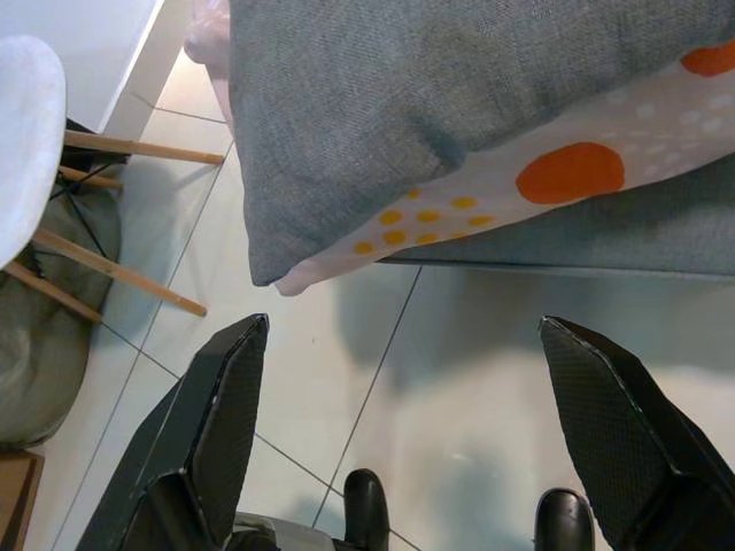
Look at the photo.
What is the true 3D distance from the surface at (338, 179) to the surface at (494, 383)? Roughly 60.3 centimetres.
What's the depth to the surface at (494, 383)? I'd estimate 70.2 centimetres.
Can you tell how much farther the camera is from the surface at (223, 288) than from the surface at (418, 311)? My estimate is 22.9 centimetres.
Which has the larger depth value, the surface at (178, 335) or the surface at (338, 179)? The surface at (178, 335) is deeper.
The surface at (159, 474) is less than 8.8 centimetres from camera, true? yes
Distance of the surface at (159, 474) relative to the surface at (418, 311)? It comes to 74.4 centimetres.
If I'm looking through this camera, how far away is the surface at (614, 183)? 28.1 centimetres.
